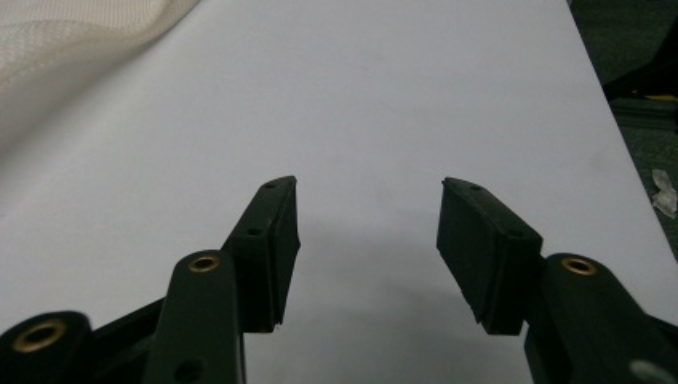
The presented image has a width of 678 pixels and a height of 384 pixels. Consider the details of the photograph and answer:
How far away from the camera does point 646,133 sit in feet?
3.351

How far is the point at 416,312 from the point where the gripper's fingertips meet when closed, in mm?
39

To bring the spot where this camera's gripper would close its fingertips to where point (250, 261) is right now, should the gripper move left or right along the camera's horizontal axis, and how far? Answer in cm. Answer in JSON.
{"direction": "left", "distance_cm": 2.7}

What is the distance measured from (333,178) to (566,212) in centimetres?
9.7

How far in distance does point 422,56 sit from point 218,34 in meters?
0.152

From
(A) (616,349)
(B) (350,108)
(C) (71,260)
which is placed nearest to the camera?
(A) (616,349)

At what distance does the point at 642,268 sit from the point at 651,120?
1257mm

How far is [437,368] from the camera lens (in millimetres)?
107

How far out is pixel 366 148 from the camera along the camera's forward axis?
6.67 inches

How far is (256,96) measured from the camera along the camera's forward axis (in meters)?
0.204

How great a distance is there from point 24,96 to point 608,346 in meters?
0.304

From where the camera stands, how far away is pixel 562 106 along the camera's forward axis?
17.5cm

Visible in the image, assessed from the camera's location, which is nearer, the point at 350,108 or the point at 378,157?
the point at 378,157

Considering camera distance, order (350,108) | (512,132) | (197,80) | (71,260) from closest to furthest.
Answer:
(71,260), (512,132), (350,108), (197,80)

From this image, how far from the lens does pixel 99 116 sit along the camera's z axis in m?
0.205

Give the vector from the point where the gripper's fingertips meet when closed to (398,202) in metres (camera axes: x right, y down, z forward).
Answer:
(0.017, -0.002, 0.035)

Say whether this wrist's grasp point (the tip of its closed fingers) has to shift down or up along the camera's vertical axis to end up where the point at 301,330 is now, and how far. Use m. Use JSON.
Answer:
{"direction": "down", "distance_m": 0.041}

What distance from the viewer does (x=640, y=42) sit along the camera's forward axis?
1274 mm

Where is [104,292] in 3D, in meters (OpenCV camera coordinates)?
(-0.091, 0.039, 0.134)

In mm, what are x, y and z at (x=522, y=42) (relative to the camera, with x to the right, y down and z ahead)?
(114, -93, 215)

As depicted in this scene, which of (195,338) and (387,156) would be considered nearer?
(195,338)

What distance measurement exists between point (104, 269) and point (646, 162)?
1264 mm

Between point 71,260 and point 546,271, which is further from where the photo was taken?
point 71,260

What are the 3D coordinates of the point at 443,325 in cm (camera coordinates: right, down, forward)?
(3.5, 4.4, 11.5)

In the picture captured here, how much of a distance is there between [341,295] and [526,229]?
0.072m

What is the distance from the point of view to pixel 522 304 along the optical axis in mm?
72

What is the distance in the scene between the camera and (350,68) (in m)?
0.214
